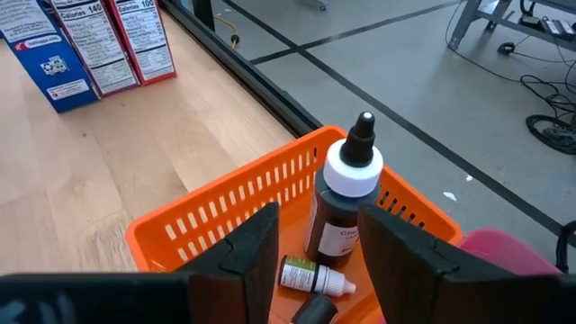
Q1. If something struck the orange tray at (176, 232) on its right as seen in the photo, would the orange tray at (176, 232) move toward the middle or the edge of the frame?
[A] the middle [B] the edge
A1. B

Q2. To set a sponge in the opposite half of the image from the part of the orange tray at (176, 232), should the robot put it in the left or right half?
[A] right [B] left
A2. A

